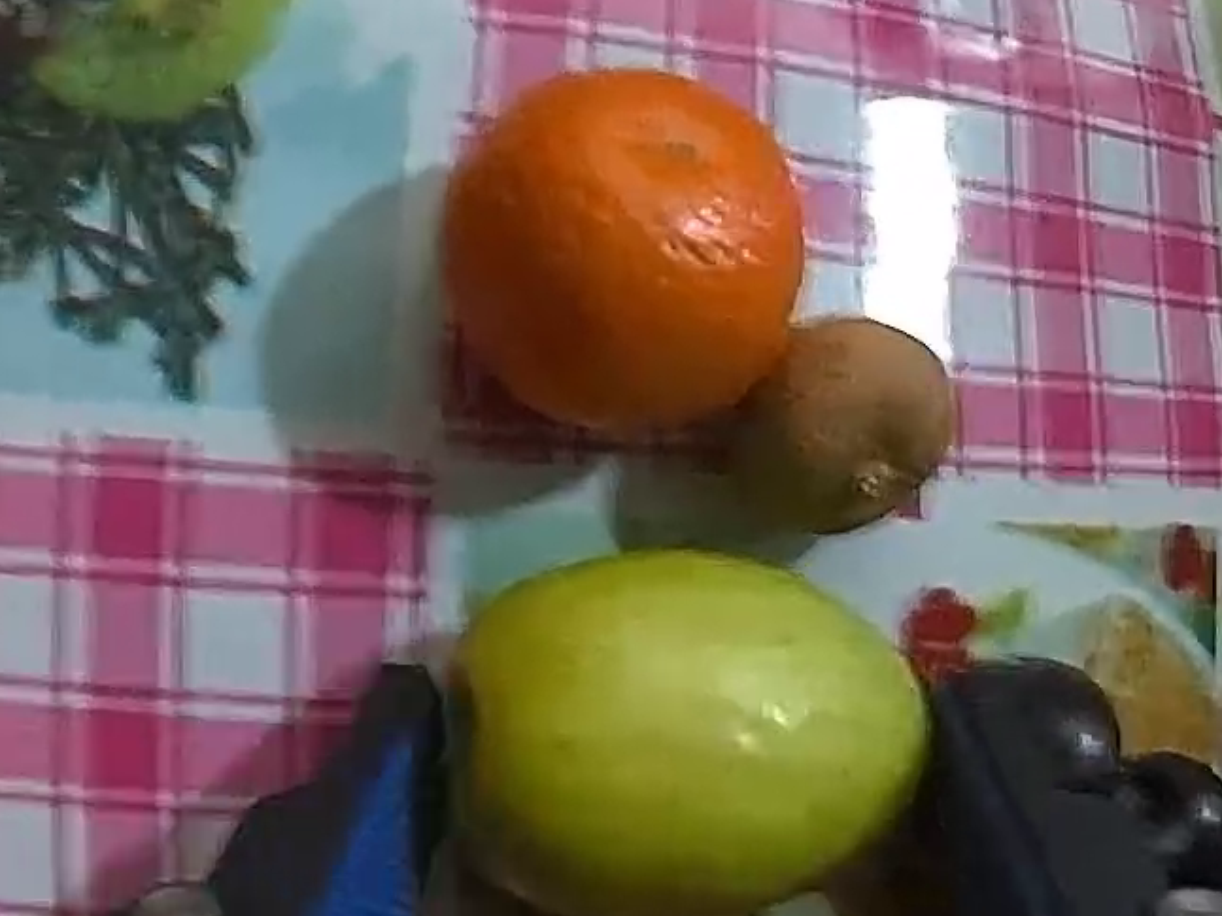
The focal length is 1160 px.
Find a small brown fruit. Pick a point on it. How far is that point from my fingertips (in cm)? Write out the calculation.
Where the fingertips would meet: pixel (670, 688), depth ≈ 13.1 cm
Small brown fruit: pixel (847, 424), depth ≈ 12.2 cm
Forward = object depth - fingertip depth = 12.2 - 13.1 = -0.9 cm
Right of the fingertips ≈ 1.9 cm
Down from the fingertips ≈ -3.1 cm
Total distance = √(forward² + right² + down²) = √((-0.9)² + 1.9² + (-3.1)²) = 3.7 cm
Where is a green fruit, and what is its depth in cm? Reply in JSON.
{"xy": [690, 729], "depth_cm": 10.0}
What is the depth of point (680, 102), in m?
0.116
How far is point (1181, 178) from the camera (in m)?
0.173
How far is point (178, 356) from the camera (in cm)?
12.4
